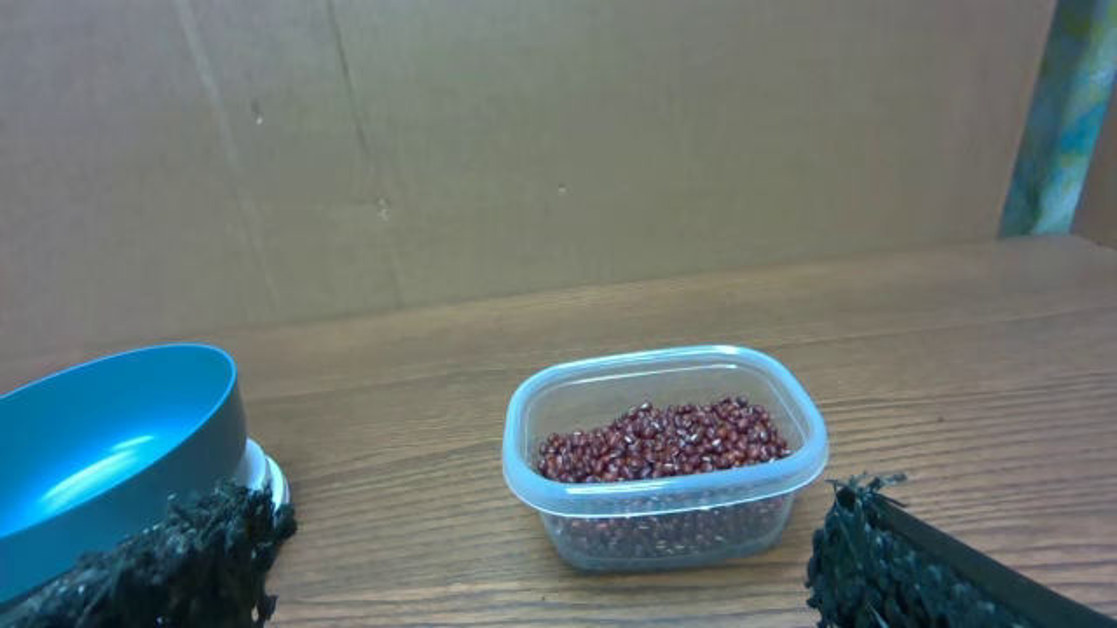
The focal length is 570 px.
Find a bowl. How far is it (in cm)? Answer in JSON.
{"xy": [672, 522], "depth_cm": 26.4}
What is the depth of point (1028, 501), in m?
0.30
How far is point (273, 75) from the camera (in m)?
0.54
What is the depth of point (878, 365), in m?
0.43
